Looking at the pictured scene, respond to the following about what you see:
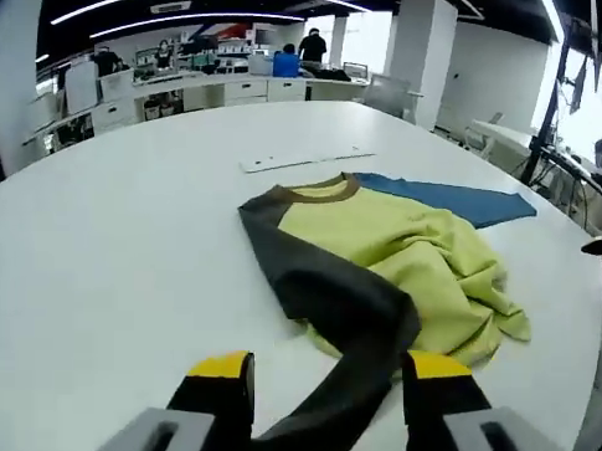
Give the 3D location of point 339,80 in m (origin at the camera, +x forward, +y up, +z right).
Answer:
(2.517, 1.585, 0.381)

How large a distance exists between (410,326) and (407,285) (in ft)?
0.153

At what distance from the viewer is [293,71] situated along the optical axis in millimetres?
2256

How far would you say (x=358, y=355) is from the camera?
0.171 m

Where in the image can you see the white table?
(78, 264)

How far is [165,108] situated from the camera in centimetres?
378.5

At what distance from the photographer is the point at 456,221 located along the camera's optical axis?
0.294 metres

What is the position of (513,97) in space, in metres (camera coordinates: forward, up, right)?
(2.919, 2.273, 3.462)

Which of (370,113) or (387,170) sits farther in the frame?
(370,113)

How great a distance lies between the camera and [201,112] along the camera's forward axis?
0.817m

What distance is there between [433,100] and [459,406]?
185.34 inches

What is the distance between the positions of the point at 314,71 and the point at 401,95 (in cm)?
98.5

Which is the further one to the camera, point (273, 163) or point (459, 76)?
point (459, 76)

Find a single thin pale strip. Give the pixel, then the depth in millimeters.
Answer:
(307, 160), 476 millimeters

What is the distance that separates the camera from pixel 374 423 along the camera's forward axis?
138mm

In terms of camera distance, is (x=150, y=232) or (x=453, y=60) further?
(x=453, y=60)

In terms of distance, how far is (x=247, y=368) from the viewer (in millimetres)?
91

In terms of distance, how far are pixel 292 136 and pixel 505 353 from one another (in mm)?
587

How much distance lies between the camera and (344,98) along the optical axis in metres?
2.679
